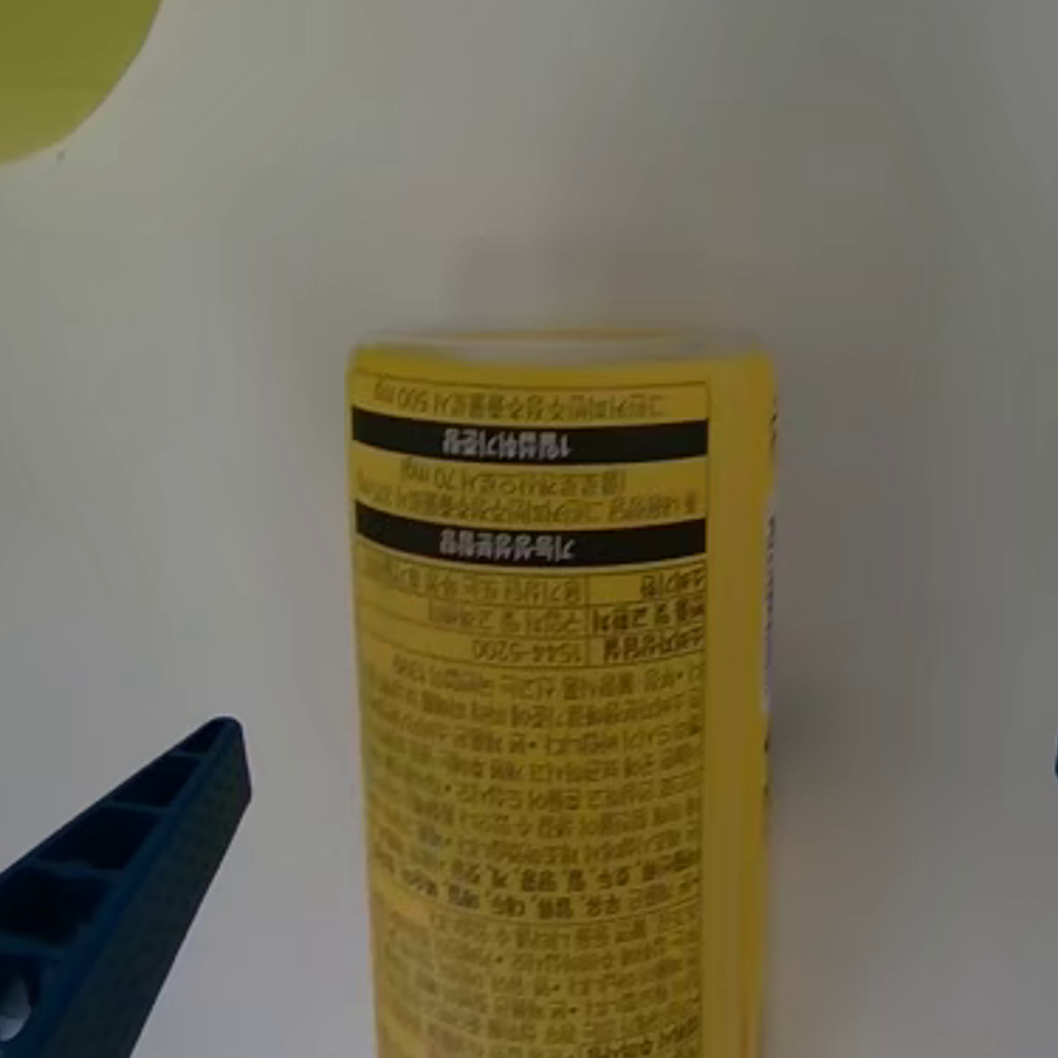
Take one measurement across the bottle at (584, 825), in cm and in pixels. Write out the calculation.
True size ~ 6.0 cm
Endpoints: (365, 825), (765, 825)
Size in the image = 765 - 365 = 400 px
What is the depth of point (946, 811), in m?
0.188
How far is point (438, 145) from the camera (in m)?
0.209
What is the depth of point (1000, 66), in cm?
16.8
